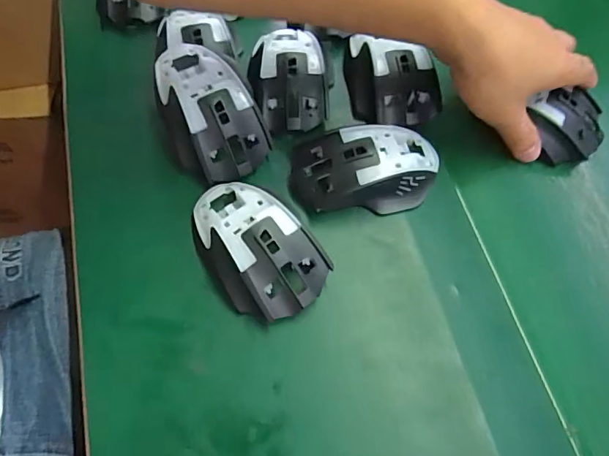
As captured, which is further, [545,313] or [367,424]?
[545,313]

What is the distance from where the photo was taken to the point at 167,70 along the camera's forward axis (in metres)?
0.351

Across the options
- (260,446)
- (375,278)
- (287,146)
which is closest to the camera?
(260,446)

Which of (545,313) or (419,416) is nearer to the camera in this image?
(419,416)

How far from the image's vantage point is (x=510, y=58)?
304 mm

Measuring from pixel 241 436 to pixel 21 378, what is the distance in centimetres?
18.7

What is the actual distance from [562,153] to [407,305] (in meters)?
0.198

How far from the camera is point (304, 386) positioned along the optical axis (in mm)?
300

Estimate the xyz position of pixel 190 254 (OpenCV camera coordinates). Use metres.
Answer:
(-0.086, 0.020, 0.338)

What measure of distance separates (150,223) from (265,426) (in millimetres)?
180

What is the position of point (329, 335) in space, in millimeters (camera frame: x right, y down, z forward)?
(17, 76, 315)

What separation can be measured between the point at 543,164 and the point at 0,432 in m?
0.472

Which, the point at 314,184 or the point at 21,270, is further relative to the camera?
the point at 21,270

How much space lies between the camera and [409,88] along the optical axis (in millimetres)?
374

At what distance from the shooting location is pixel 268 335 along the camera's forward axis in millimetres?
316

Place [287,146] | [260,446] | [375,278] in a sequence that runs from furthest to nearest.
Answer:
[287,146]
[375,278]
[260,446]

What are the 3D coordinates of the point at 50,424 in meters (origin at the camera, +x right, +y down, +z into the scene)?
(-0.192, 0.149, 0.339)

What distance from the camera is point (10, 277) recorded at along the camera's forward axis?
0.400m

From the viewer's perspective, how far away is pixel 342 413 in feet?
0.960

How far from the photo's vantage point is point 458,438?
0.287m

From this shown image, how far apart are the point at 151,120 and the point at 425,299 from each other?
278 mm

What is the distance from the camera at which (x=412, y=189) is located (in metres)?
0.349

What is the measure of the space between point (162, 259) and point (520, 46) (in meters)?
0.298
